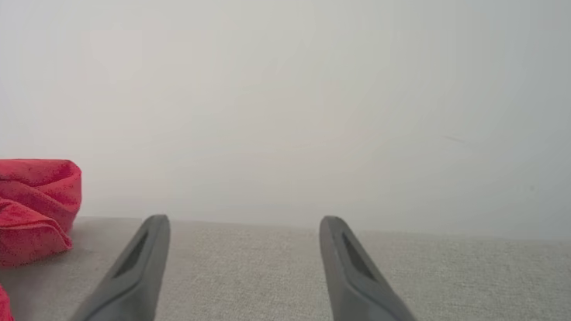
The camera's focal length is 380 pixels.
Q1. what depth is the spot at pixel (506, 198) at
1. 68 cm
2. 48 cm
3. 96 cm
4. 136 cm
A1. 2

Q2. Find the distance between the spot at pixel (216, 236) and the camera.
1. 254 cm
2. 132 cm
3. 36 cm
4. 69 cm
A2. 3

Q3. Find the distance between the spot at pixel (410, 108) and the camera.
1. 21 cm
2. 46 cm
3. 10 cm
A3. 2

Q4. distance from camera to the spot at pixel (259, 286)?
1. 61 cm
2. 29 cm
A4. 2

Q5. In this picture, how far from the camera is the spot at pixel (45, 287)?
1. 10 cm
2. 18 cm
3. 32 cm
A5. 3

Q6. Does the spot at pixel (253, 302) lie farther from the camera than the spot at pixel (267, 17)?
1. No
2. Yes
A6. 1

